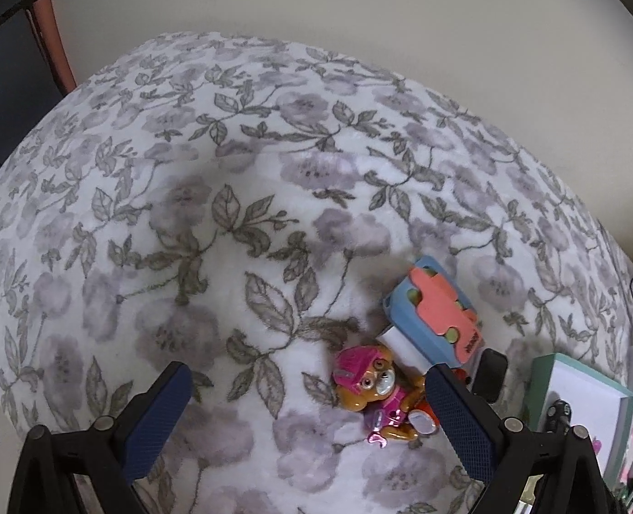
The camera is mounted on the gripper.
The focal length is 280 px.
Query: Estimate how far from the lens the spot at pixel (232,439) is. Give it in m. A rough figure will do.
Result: 0.16 m
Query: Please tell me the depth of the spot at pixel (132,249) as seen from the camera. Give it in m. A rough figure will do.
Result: 0.21 m
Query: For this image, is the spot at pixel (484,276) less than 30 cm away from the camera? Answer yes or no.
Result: yes
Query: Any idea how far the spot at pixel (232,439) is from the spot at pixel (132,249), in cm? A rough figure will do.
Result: 18 cm
